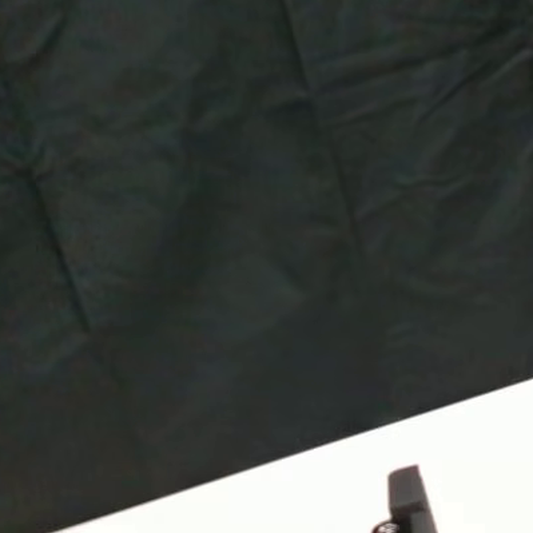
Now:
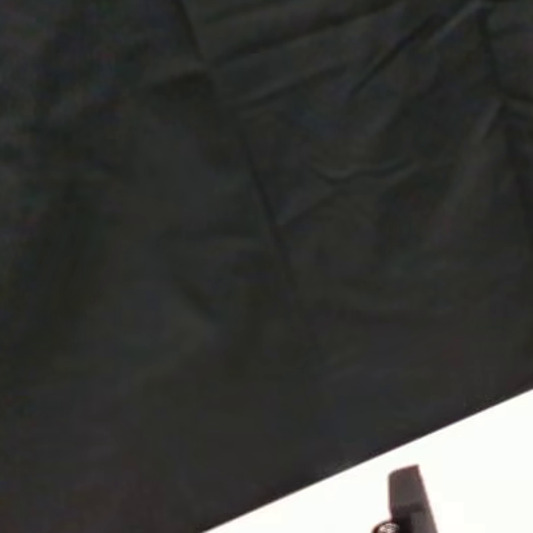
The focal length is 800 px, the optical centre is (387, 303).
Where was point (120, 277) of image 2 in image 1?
[235, 250]
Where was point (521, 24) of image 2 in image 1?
out of view
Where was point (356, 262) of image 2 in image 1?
[415, 252]
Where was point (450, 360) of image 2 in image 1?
[488, 339]
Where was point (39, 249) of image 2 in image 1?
[178, 224]
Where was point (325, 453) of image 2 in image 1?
[380, 405]
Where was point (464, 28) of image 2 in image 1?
[515, 72]
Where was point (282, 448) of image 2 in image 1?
[347, 397]
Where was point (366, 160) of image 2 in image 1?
[429, 172]
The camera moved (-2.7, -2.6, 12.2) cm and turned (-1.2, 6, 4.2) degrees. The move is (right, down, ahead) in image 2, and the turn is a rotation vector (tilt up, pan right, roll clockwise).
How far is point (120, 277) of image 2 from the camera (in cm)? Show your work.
Same point in image 1: (235, 250)
Lens distortion: small
Corrected for the turn = (235, 250) rotated by (1.2, -6, -4.2) degrees = (142, 246)
Shift in y = 246 − 277 = -31 px
Pixels from centre = 246 − 303 = -57 px
Depth = (focal length × move down − pixels from centre × move ahead) / shift = (800 × (-2.6) − (-57) × 12.2) / (-31) = (-2080 − (-695.4)) / (-31) = -1384.6 / (-31) = 44.7 cm
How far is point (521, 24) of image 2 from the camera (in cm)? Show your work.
Same point in image 1: out of view, so can't triangulate
Depth ≈ 49.3 cm
